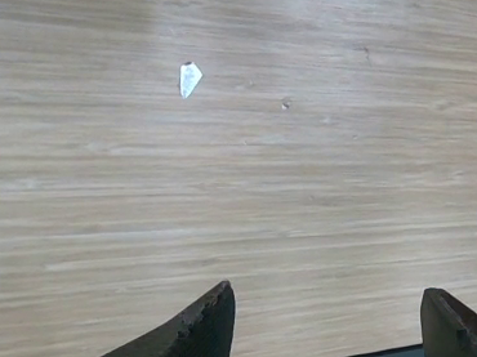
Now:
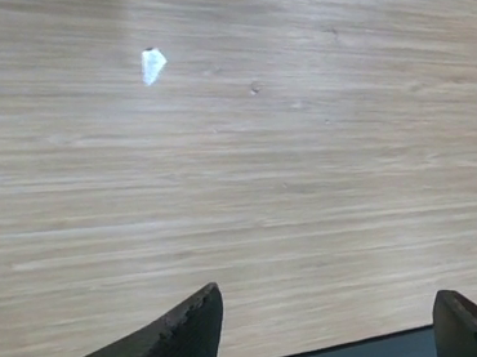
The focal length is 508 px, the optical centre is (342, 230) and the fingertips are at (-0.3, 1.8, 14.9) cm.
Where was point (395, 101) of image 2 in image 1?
[423, 119]
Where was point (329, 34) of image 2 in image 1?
[361, 52]
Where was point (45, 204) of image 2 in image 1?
[80, 208]
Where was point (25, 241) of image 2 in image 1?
[58, 243]
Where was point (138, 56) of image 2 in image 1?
[176, 69]
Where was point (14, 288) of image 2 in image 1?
[45, 287]
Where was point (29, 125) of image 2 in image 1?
[69, 133]
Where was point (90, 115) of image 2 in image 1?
[127, 125]
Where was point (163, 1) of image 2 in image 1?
[202, 19]
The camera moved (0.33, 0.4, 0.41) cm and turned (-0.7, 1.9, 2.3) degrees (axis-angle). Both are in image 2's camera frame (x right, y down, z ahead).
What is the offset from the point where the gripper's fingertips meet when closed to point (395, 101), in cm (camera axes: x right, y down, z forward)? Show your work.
Match in image 1: (423, 119)
Lens distortion: small
With the camera's turn undone = (423, 119) rotated by (0.7, -1.9, -2.3) degrees = (401, 110)
Parallax in y = 110 − 101 = 9 px, too small to triangulate
Estimated depth ≈ 27.9 cm
Right of the camera = (x − centre x) × depth ÷ focal length = (395 − 342) × 27.9 ÷ 508 = 2.9 cm
Down from the camera = (y − centre y) × depth ÷ focal length = (101 − 230) × 27.9 ÷ 508 = -7.1 cm
Offset = (right, down, depth) − fingertips = (2.9, -7.1, 27.9) − (-0.3, 1.8, 14.9) = (3.2, -8.9, 13.0) cm
Between the fingers? no
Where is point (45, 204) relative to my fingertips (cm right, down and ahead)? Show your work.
Match in image 1: (80, 208)
Lens distortion: small
With the camera's turn undone = (80, 208) rotated by (0.7, -1.9, -2.3) degrees = (57, 212)
Parallax in x = 57 − 45 = 12 px
Pixels from centre = 57 − 342 = -285 px
Depth = (focal length × move right − pixels from centre × move ahead) ÷ parallax = (508 × 0.33 − (-285) × 0.41) ÷ 12 = (167.64 − (-116.85)) ÷ 12 = 284.49 ÷ 12 = 23.7 cm
Right of the camera ≈ -14.0 cm
Down from the camera ≈ -1.3 cm
Offset = (right, down, depth) − fingertips = (-14.0, -1.3, 23.7) − (-0.3, 1.8, 14.9) = (-13.7, -3.1, 8.8) cm
Between the fingers? no
